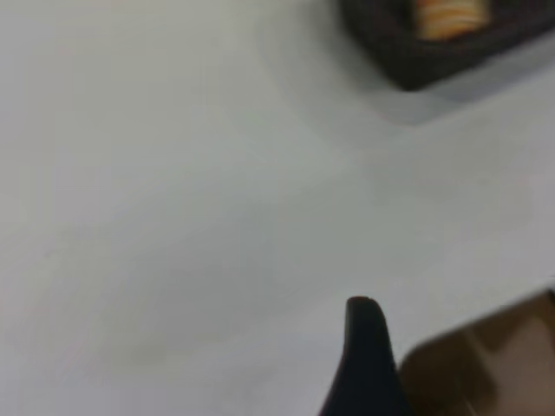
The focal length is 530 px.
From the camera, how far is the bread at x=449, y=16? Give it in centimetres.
About 57.5 cm.

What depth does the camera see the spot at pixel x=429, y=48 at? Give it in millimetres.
Around 458 mm.

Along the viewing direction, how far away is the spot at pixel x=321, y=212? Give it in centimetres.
The depth is 48.1 cm.

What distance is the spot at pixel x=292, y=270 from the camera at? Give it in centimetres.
About 45.6 cm from the camera.

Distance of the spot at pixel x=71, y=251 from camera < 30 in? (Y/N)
Y

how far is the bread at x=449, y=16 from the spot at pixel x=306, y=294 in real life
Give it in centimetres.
Just about 34.7 cm.

